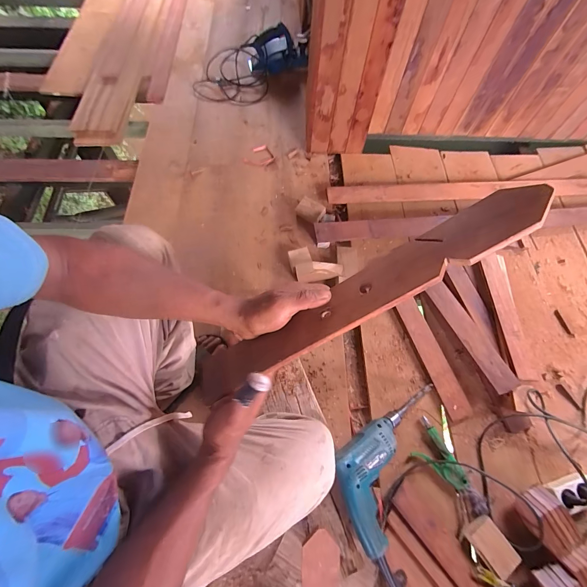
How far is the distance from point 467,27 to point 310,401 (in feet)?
3.60

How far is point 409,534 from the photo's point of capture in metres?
0.62

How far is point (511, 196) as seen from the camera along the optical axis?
1.031 ft

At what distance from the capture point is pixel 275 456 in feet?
1.51

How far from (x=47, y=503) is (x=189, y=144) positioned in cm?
112.1

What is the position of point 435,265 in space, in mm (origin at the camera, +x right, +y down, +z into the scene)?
(153, -30, 322)

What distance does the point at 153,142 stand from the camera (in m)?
1.14

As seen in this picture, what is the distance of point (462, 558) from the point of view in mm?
622

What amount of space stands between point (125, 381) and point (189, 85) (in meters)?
1.30

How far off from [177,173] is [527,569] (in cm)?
139.5

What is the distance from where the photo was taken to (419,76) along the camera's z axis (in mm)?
970

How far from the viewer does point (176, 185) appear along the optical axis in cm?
103.6

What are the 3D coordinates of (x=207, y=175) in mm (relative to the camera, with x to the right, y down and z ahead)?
(-293, -403, 1026)

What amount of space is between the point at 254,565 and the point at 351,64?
4.136ft

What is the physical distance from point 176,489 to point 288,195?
2.949 feet

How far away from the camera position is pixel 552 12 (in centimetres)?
80.4

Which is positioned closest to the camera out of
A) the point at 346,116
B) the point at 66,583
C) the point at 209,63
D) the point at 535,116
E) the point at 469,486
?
the point at 66,583

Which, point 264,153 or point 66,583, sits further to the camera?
point 264,153

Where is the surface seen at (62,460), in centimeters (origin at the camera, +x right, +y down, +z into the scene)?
(-22.0, 15.9, 28.5)

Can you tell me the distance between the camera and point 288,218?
0.99m

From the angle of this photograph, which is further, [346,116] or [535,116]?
[535,116]

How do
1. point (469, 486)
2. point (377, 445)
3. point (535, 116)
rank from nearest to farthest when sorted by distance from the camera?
point (377, 445), point (469, 486), point (535, 116)

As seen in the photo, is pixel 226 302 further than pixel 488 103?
No
